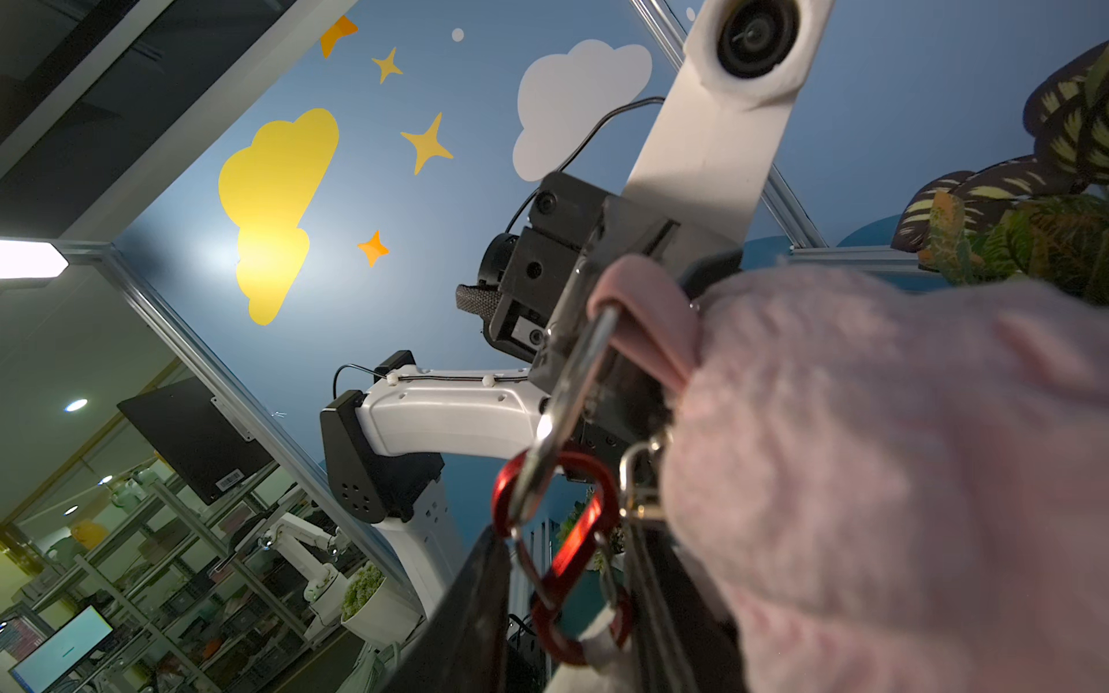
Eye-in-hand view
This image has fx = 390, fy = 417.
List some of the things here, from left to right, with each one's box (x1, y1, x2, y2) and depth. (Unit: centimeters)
- black monitor: [117, 377, 272, 504]; 77.6 cm
- green potted plant: [341, 563, 422, 650]; 83.2 cm

